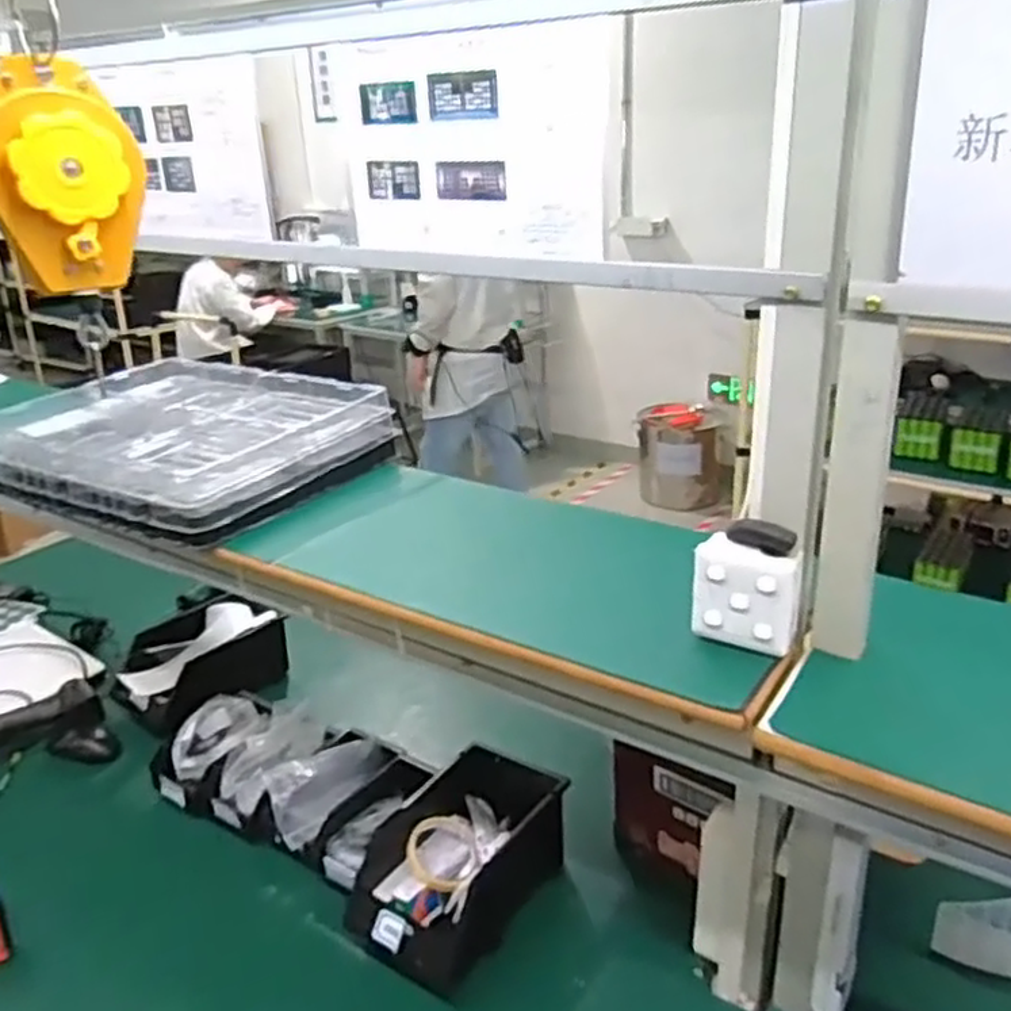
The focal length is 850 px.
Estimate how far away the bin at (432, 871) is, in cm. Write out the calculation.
Opposite edges: (539, 770), (378, 960)
Real size ≈ 30.6 cm
Size in the image = √((539 - 378)² + (960 - 770)²) = 249 px
Distance = focal length × real size / size in the image = 850 × 30.6 / 249 = 104.5 cm
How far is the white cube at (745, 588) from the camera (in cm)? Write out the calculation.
Opposite edges: (745, 520), (745, 650)
Real size ≈ 11.5 cm
Size in the image = 650 - 520 = 130 px
Distance = focal length × real size / size in the image = 850 × 11.5 / 130 = 75.2 cm
